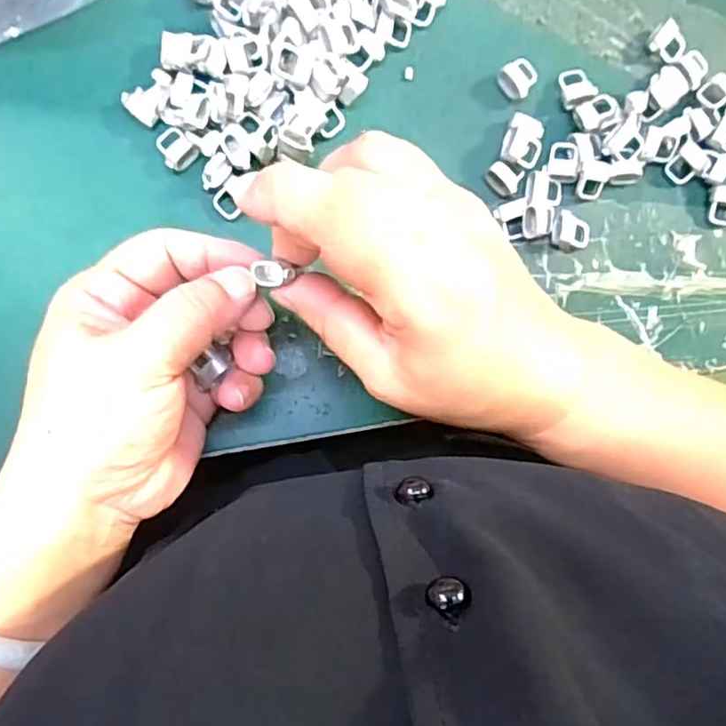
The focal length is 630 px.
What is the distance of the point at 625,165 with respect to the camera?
0.303 metres

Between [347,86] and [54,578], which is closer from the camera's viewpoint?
[54,578]

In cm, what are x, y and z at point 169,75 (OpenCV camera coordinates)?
(-8.3, -12.1, 28.8)

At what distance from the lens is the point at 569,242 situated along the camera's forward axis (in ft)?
0.970

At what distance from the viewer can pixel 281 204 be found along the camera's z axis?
184 mm

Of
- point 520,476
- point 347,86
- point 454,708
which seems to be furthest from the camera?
point 347,86

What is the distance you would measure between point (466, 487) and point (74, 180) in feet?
0.721

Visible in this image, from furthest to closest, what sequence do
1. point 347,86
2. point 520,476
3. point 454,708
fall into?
point 347,86
point 520,476
point 454,708

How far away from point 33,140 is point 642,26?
0.282 meters

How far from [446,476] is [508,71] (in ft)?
0.654

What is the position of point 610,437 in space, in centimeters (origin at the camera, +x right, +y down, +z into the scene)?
(8.9, 2.8, 22.3)

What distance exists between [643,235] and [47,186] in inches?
10.71

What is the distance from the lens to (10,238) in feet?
0.932

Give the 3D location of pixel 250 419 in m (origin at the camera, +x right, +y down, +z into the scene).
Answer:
(-0.051, 0.027, 0.283)

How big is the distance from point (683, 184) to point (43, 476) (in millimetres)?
303

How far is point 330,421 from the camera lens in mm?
285

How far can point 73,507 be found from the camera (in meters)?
0.206

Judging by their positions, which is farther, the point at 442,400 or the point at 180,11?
the point at 180,11

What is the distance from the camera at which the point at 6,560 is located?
20.5 centimetres

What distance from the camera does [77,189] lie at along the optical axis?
288 mm

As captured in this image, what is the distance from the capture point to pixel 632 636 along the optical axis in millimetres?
142

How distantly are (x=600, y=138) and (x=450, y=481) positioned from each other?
0.633 feet

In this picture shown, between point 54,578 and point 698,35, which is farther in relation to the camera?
point 698,35
